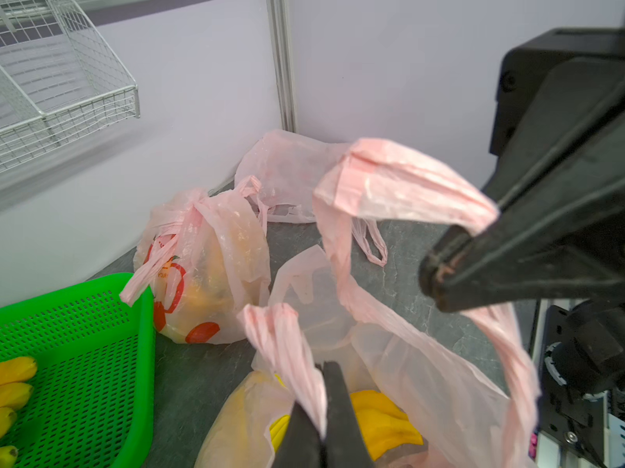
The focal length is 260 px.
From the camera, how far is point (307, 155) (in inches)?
29.04

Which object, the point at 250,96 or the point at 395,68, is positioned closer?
the point at 395,68

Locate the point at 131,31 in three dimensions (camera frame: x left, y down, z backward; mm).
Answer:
(316, -331, -458)

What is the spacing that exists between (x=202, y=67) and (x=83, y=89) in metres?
0.235

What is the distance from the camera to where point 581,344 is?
314 millimetres

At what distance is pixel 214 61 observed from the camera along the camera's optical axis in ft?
1.953

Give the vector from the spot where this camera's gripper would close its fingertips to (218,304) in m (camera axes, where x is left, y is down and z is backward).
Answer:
(0.141, 0.049, -0.299)

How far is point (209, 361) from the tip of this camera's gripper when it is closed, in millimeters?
378

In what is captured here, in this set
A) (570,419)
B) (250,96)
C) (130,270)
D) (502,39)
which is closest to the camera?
(570,419)

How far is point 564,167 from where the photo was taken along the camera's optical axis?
0.211ft

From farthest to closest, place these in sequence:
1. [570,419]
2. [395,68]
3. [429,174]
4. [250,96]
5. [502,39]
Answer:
[250,96]
[395,68]
[502,39]
[570,419]
[429,174]

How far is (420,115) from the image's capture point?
604 millimetres

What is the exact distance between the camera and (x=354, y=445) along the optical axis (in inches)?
2.39

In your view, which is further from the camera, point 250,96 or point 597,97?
point 250,96

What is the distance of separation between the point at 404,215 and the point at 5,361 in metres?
0.589

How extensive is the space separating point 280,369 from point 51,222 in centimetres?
60.5

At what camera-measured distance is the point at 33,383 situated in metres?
0.396

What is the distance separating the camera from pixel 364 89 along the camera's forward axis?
0.652 metres

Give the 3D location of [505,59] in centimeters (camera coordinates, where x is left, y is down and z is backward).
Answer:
(-7.1, -6.1, -9.6)

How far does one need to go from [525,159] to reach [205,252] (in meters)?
0.391

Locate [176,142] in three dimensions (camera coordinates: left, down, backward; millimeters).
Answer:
(308, -195, -597)

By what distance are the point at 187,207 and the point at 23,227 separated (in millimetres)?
293

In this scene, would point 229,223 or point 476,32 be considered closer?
point 229,223

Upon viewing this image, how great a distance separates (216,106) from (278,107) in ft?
0.749

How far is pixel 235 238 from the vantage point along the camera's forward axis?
1.288 ft

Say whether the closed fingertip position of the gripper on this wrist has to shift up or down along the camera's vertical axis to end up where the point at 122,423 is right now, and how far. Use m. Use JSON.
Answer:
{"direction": "down", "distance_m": 0.190}

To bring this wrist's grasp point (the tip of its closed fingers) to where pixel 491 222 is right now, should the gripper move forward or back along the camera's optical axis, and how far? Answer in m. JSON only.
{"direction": "back", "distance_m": 0.029}
